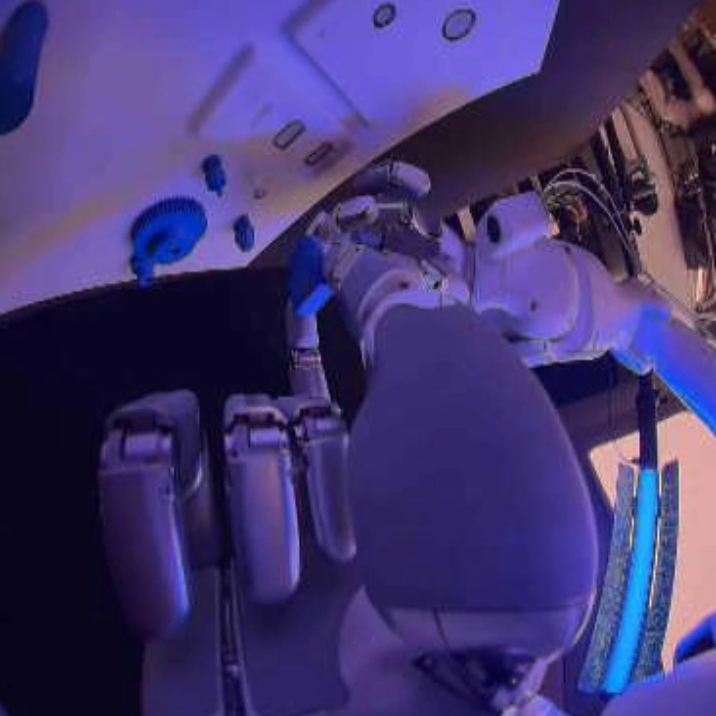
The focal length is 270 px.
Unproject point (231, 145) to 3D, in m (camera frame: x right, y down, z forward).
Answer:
(-0.081, -0.109, 0.138)

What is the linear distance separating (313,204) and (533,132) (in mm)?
318

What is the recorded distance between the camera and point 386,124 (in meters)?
0.19

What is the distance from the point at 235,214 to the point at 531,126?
37.2 centimetres

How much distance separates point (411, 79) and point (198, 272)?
276 millimetres

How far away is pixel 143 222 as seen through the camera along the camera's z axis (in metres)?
0.14

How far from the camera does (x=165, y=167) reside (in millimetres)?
124

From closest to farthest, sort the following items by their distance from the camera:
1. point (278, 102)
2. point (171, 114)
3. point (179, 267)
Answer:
point (171, 114), point (278, 102), point (179, 267)

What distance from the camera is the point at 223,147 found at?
14.0 cm

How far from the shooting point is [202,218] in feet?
0.58

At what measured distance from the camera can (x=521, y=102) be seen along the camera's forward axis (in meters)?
0.20

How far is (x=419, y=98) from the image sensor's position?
0.17 meters

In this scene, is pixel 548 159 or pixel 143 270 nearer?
pixel 143 270

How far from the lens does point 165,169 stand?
0.12m

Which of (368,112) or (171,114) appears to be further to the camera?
(368,112)

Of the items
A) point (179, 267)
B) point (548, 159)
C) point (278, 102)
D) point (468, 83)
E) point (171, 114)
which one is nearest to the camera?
point (171, 114)

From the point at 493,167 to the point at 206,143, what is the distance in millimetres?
433

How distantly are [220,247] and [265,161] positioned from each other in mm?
124

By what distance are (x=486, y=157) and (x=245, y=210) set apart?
0.34m

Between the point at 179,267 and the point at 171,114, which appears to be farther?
the point at 179,267

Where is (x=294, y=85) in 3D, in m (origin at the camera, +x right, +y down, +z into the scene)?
(-0.037, -0.125, 0.119)

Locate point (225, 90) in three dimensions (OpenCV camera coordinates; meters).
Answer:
(-0.069, -0.111, 0.101)

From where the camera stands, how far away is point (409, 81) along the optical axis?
14.4 cm
